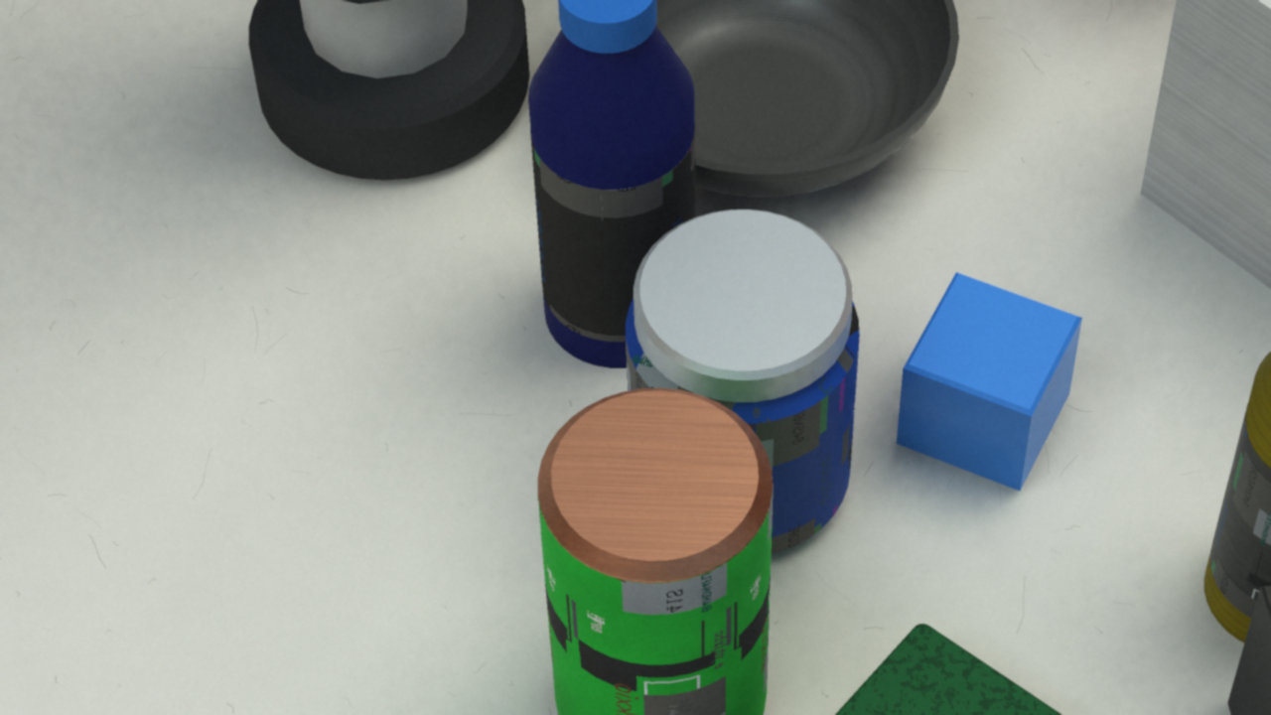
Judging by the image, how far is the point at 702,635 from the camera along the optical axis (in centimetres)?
80.1

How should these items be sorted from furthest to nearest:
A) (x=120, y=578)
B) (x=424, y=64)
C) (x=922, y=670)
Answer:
(x=424, y=64)
(x=120, y=578)
(x=922, y=670)

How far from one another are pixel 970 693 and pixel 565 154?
0.208 metres

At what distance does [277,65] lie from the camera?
1.008m

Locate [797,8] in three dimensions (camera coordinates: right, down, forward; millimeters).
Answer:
(60, -130, 1055)

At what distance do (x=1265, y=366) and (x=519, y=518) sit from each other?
25.1 cm

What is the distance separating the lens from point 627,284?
93.0 cm

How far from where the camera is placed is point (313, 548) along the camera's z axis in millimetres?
924

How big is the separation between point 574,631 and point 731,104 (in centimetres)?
28.3

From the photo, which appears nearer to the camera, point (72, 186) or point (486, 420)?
point (486, 420)

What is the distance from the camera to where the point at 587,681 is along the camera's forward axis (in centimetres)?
83.1

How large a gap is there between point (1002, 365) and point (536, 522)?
0.160 meters

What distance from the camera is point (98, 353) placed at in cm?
97.5

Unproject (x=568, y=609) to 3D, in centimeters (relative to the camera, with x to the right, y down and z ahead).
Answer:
(-1.9, 7.2, 80.7)

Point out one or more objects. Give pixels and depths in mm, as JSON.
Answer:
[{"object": "bowl", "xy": [807, 85], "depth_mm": 1038}, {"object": "jar", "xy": [758, 347], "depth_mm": 846}]

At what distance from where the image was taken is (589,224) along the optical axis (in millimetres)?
908

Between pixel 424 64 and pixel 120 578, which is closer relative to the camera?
pixel 120 578

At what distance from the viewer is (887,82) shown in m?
1.031
